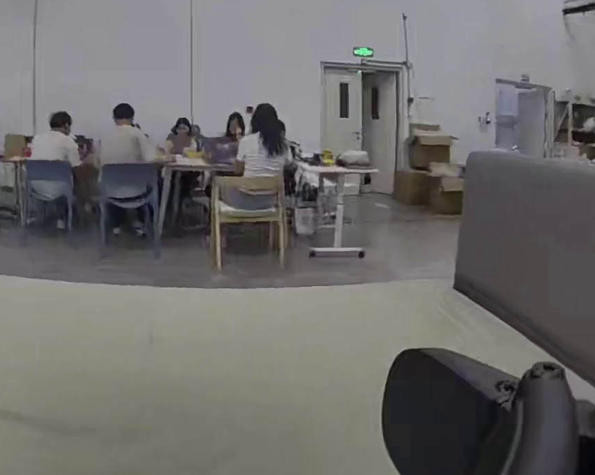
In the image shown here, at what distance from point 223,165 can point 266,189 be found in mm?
526

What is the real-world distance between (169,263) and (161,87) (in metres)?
3.550

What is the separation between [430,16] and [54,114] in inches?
251.65

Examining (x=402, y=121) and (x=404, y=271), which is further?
(x=402, y=121)

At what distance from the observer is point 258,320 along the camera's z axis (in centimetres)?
122.0

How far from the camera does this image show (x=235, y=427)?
74.7 centimetres

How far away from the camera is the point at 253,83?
572.0cm

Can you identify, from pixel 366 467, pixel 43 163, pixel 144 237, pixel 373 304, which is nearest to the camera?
pixel 366 467

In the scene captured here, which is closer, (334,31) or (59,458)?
(59,458)

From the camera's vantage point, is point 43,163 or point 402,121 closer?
point 43,163

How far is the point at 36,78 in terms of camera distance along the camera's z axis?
4.781m

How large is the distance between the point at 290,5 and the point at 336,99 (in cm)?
170.3

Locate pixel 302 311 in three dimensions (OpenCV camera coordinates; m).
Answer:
(0.024, 0.242, 1.304)

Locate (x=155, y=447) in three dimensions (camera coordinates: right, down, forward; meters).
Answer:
(-0.231, 0.407, 0.653)

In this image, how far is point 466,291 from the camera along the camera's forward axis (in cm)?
146.9

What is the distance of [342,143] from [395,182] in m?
1.149

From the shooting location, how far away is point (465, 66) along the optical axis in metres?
6.648

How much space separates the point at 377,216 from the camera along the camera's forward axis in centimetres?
535.9

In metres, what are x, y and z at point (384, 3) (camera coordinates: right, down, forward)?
(1.734, -3.811, 5.933)

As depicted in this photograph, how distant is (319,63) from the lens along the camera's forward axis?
5.915 m

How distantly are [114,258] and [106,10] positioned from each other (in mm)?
4336

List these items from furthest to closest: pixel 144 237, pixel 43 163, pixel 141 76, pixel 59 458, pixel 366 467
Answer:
pixel 141 76, pixel 144 237, pixel 43 163, pixel 366 467, pixel 59 458

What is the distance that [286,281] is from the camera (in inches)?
113.94
